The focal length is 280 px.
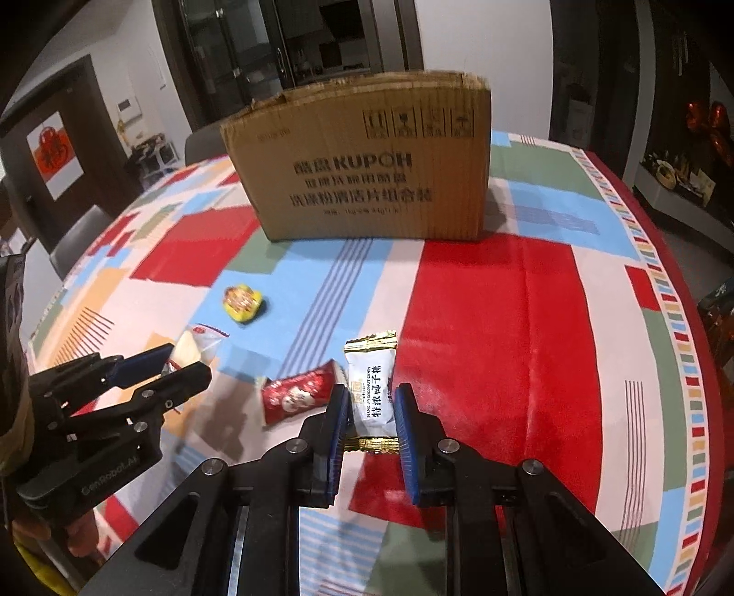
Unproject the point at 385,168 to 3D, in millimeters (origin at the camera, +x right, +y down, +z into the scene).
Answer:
(12, -119, 208)

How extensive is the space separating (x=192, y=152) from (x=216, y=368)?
98.7 cm

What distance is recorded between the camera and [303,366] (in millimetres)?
202

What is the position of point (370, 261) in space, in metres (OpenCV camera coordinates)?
(-0.001, -0.050, 0.260)

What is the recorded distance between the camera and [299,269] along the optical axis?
0.883 ft

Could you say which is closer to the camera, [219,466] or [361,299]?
[219,466]

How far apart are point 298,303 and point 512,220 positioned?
240mm

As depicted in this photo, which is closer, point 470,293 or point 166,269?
point 470,293

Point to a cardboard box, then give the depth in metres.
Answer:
[367, 165], 0.208 metres

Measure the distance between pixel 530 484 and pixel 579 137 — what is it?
145.74 inches

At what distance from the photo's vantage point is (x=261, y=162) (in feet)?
0.712

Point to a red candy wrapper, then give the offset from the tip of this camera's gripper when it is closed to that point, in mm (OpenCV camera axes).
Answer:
(298,394), offset (-46, 13, 40)

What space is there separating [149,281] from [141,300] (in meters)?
0.041

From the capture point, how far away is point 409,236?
0.265 m

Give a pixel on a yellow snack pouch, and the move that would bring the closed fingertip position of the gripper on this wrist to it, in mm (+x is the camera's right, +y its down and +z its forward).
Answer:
(242, 302), offset (-115, -48, 103)

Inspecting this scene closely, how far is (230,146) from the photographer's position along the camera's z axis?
20.3 cm

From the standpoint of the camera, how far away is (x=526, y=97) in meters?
0.839

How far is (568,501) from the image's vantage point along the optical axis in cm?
4.6

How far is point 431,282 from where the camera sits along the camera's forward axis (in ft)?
0.763

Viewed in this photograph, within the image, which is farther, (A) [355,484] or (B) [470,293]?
(B) [470,293]
